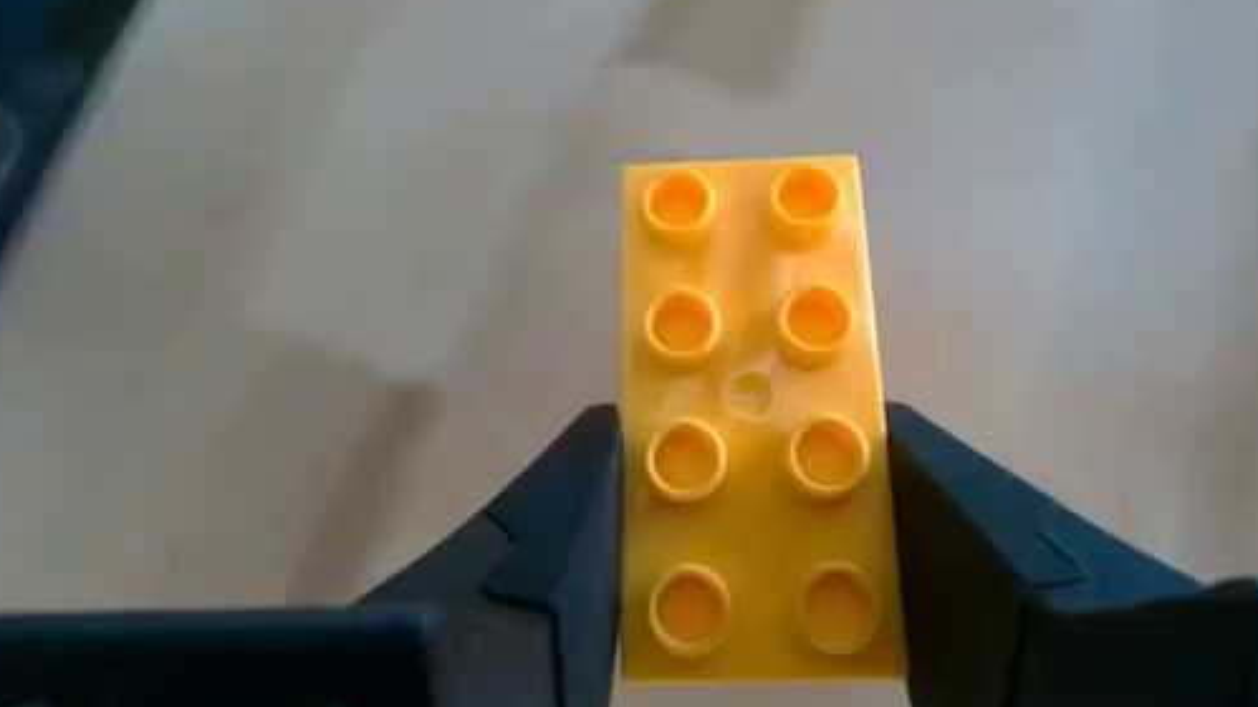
A grasp on the yellow block located at column 759, row 556 requires a jaw opening of about 3.0 cm.
The range from the camera to the yellow block located at column 759, row 556 is 8.8 cm.
In real life, the yellow block located at column 759, row 556 is about 6.0 cm long.
